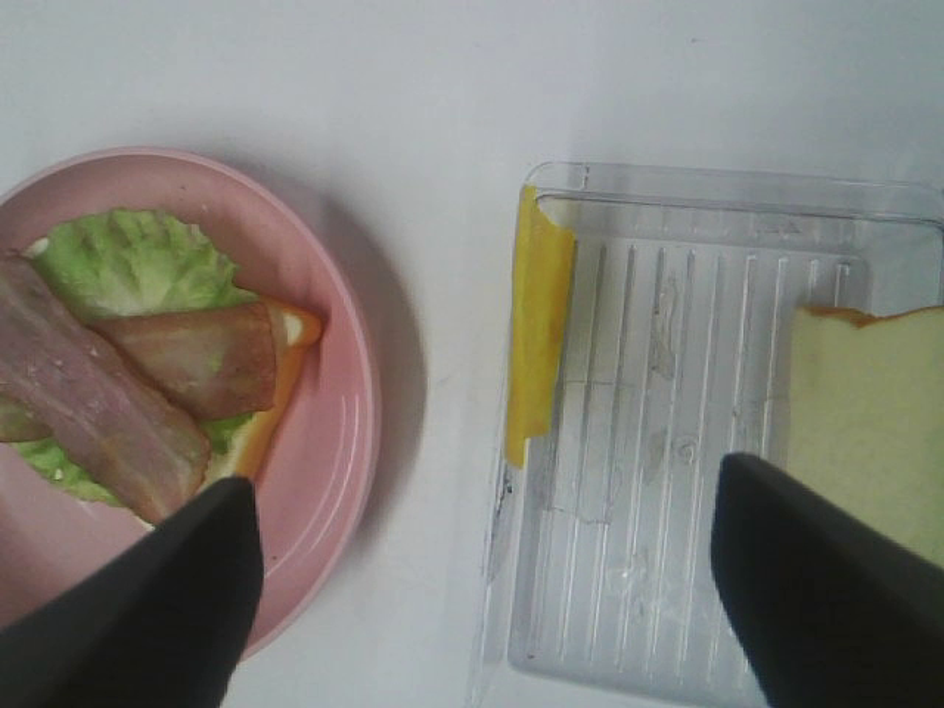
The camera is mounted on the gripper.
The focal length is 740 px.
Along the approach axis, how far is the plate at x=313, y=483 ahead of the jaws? Roughly 16.0 cm ahead of the tips.
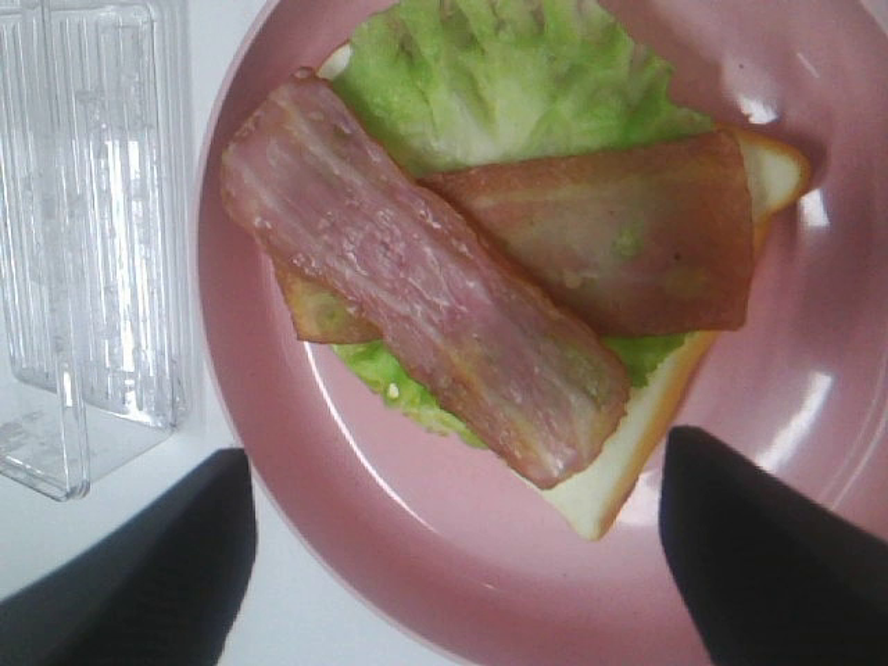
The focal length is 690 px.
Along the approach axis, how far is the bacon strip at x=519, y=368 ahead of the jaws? Roughly 5.1 cm ahead of the tips.
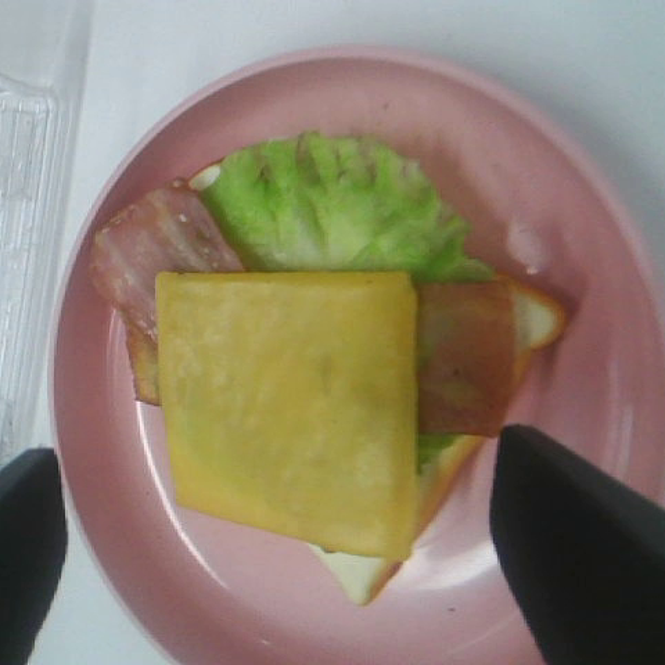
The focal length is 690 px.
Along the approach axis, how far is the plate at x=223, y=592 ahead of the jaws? Roughly 10.1 cm ahead of the tips.
